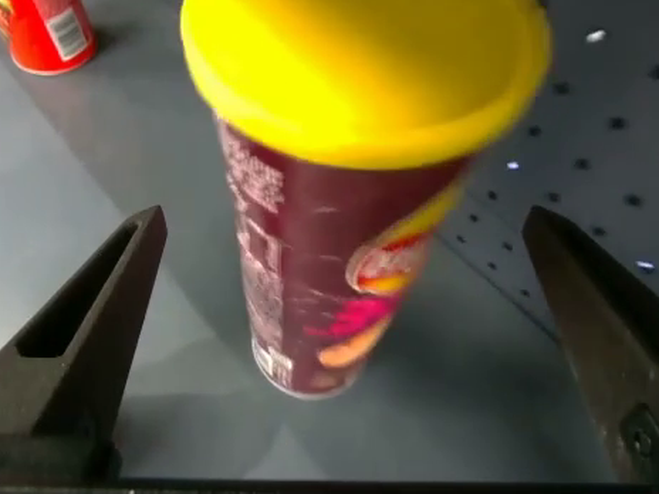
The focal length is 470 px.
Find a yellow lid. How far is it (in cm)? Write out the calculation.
Position in the image: (372, 75)
Edges: (192, 75), (543, 75)
Span in pixels = 543 − 192 = 351 px
Real span ≈ 6.2 cm
Distance from the camera = focal length × real span ÷ span in pixels = 470 × 6.2 ÷ 351 = 8.3 cm
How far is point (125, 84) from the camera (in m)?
0.37
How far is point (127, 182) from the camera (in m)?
0.32
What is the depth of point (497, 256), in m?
0.28
